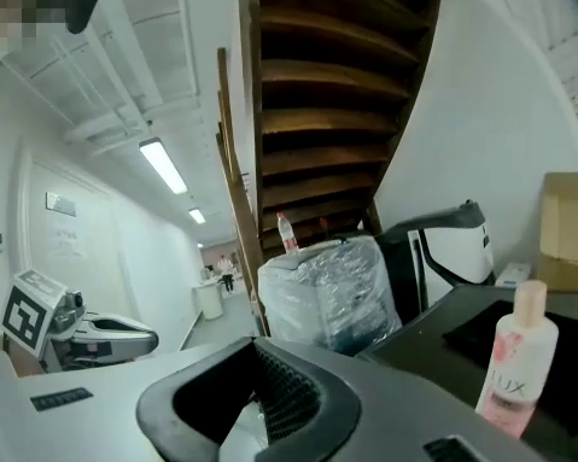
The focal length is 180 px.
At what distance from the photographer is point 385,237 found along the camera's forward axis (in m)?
1.22

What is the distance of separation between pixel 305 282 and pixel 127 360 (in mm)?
617

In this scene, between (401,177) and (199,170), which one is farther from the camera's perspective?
(199,170)

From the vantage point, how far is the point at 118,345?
12.9cm

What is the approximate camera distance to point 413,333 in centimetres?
39.6

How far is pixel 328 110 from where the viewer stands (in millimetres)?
1068

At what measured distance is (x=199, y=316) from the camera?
3054 mm

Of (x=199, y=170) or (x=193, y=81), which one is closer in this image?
(x=193, y=81)

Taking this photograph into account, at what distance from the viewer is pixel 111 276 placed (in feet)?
3.47

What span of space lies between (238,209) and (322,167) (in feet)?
2.49

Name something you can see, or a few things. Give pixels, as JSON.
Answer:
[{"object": "bottle", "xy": [515, 364]}]

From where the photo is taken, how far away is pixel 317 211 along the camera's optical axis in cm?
168.8

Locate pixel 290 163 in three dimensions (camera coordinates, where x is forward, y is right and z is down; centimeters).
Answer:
(117.7, 1.4, -44.5)

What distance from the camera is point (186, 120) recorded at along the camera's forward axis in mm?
1420

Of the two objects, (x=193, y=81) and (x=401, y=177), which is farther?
(x=401, y=177)

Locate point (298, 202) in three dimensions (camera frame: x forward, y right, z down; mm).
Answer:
(1577, 85, -250)

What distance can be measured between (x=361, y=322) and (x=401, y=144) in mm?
1451

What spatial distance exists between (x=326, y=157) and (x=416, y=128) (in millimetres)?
781
